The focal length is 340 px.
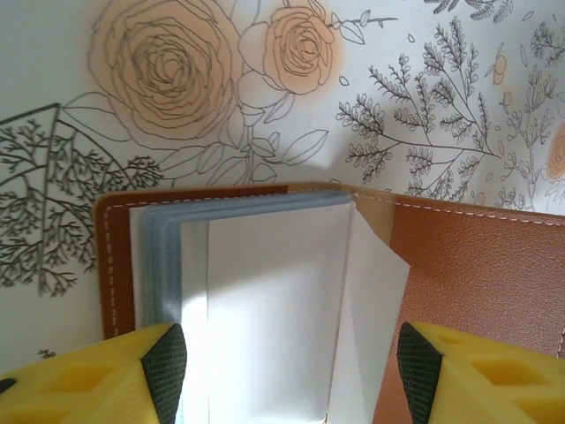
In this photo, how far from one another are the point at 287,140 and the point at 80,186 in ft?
0.204

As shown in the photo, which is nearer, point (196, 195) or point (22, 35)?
point (22, 35)

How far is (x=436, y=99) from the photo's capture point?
0.150 metres

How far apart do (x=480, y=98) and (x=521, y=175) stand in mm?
73

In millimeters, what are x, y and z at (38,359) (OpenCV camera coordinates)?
(-66, 39, 90)

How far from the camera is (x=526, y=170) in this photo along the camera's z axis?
0.212 m

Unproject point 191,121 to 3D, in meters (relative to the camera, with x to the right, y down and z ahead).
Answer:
(-0.027, -0.026, 0.097)

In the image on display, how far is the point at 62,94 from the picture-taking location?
79 mm

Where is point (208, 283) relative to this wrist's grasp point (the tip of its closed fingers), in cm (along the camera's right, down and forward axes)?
(-2.3, -1.4, 0.2)

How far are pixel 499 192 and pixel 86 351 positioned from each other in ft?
0.704

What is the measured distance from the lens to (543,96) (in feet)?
0.659

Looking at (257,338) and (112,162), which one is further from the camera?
(257,338)

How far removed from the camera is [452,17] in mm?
143

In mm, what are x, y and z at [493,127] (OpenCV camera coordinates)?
(110, -45, 180)

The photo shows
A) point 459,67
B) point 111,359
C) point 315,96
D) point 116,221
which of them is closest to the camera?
point 111,359

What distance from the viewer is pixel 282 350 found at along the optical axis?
4.63 inches

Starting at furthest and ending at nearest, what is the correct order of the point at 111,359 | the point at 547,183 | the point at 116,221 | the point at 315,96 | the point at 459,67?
the point at 547,183, the point at 459,67, the point at 315,96, the point at 116,221, the point at 111,359

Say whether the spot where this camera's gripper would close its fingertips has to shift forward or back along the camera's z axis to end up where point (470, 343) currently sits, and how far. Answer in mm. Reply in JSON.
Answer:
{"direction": "back", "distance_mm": 19}

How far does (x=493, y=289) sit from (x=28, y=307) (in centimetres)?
13.4

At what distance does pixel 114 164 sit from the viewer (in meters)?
0.089

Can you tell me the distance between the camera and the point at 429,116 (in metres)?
0.150

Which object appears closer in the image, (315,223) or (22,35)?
(22,35)

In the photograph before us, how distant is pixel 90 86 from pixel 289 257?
7.0cm

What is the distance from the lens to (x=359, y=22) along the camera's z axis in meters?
0.119

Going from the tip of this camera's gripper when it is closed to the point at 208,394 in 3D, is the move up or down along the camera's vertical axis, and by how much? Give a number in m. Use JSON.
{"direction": "down", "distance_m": 0.023}

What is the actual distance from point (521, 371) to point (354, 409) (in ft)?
0.268

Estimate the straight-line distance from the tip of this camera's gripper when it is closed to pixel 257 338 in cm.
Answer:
2.1
